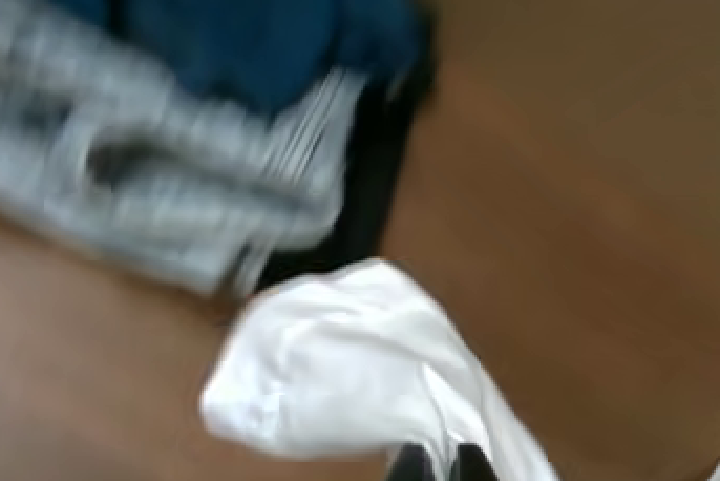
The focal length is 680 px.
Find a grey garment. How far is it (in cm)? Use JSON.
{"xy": [43, 116], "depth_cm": 34.4}
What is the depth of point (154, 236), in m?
0.35
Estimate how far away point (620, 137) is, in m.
0.55
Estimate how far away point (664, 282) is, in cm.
54.9
